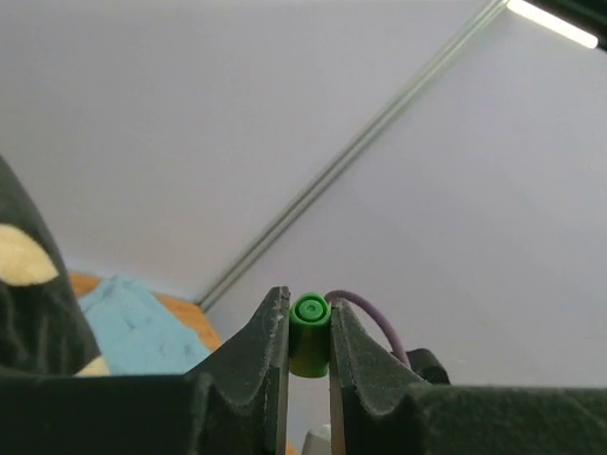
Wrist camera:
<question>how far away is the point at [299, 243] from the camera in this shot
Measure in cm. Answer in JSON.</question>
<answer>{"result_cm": 100.2}</answer>
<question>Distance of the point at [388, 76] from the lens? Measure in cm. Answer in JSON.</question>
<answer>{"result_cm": 92.8}</answer>
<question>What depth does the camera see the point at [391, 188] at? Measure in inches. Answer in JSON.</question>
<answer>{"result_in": 37.5}</answer>
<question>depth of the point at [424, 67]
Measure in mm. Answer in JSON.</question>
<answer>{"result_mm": 981}</answer>
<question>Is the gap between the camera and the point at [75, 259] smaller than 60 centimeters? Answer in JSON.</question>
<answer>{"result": false}</answer>
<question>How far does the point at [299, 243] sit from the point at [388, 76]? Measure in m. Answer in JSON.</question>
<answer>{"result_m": 0.387}</answer>
